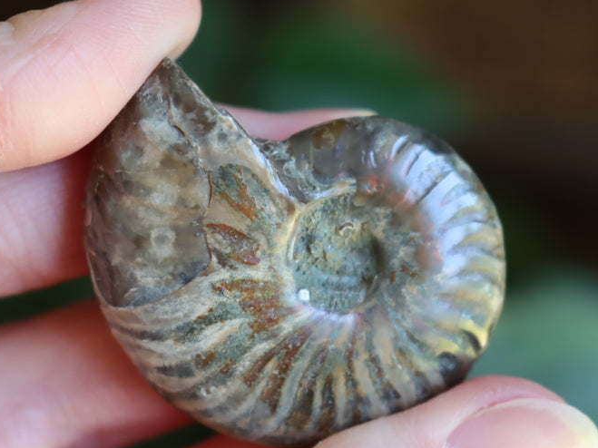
Input: Not the length, the width: how wide is the fossil spiral at <289, 263>?
A: 9 cm
B: 26 cm
C: 5 cm
D: 15 cm
Output: C
